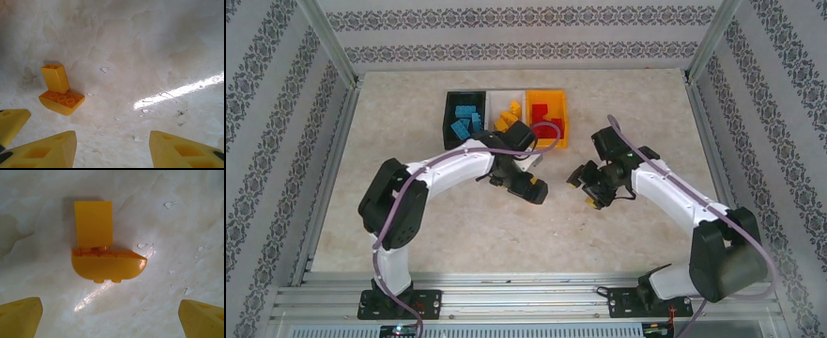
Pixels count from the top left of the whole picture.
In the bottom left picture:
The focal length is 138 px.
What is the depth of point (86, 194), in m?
0.12
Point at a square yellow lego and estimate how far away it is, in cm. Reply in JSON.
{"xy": [93, 224], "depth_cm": 11.6}
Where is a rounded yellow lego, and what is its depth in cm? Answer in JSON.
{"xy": [108, 265], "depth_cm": 11.1}
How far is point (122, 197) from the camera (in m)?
0.13
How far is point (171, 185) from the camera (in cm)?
14.1
